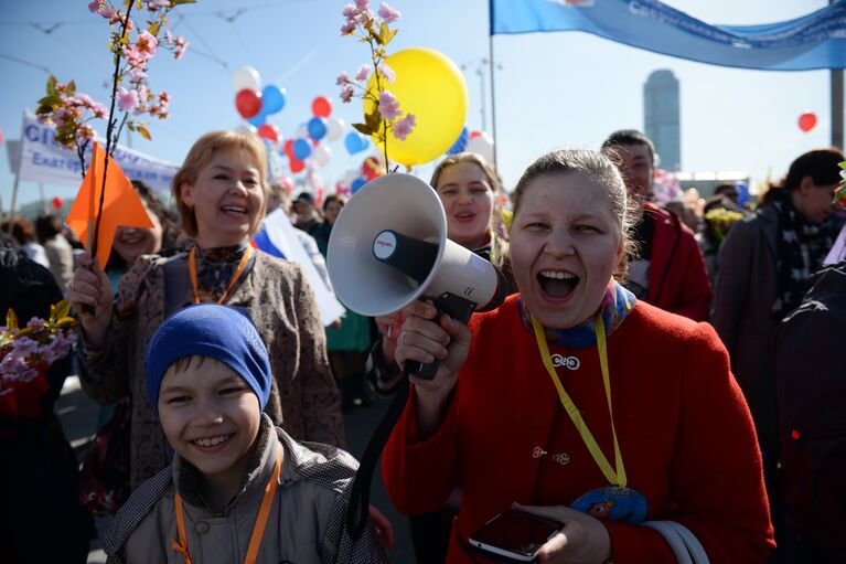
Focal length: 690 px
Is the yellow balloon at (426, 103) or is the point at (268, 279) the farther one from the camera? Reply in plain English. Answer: The yellow balloon at (426, 103) is further.
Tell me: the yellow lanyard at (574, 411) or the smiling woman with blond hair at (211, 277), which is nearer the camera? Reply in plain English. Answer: I'd say the yellow lanyard.
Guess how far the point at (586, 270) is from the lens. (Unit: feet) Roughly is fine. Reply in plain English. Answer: Approximately 3 ft.
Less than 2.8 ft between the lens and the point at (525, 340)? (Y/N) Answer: N.
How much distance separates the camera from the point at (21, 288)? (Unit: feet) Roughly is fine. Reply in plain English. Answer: 5 ft from the camera.
